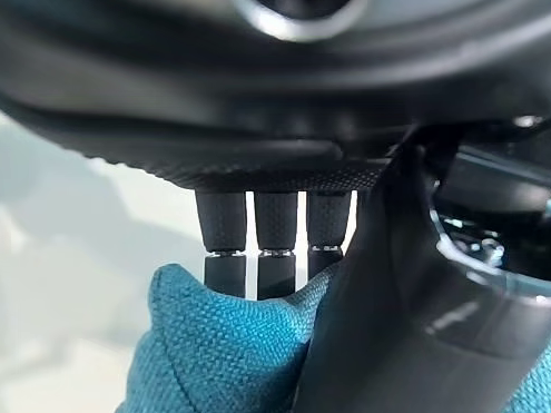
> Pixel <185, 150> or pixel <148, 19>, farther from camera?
Pixel <185, 150>.
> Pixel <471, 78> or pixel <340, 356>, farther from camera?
Pixel <340, 356>.
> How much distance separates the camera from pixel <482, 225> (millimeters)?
63 millimeters.
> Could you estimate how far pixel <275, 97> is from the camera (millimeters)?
58 millimeters.
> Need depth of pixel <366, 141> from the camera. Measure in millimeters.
68 millimeters.
